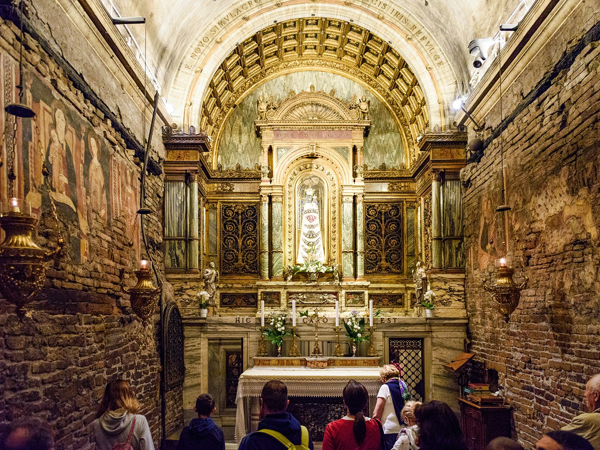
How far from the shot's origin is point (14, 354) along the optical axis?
16.1 ft

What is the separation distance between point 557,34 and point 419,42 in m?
5.46

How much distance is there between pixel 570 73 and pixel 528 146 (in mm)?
1510

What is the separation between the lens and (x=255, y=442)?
3607mm

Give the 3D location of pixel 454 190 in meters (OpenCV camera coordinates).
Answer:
(3.35, -0.74, 11.61)

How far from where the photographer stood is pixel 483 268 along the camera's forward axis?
10046 millimetres

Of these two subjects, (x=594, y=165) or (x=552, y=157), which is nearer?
(x=594, y=165)

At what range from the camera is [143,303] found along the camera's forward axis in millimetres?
8177

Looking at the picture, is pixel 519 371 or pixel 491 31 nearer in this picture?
pixel 519 371

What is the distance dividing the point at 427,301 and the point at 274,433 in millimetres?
7970

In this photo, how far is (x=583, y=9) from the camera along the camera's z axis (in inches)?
252

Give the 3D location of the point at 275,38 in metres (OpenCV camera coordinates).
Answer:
(-0.62, -4.77, 13.74)

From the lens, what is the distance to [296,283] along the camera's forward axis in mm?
13510

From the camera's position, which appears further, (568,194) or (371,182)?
(371,182)

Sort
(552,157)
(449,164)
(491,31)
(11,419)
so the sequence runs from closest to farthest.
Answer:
(11,419), (552,157), (491,31), (449,164)

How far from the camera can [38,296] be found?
5.46 m

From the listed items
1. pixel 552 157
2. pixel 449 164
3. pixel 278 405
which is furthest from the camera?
pixel 449 164

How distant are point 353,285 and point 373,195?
2.64m

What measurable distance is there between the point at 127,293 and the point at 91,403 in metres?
2.10

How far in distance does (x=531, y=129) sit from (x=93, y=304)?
261 inches

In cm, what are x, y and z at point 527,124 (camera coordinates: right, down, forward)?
(342, -151, 805)

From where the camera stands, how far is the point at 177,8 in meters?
10.8

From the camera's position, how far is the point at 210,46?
40.3 ft
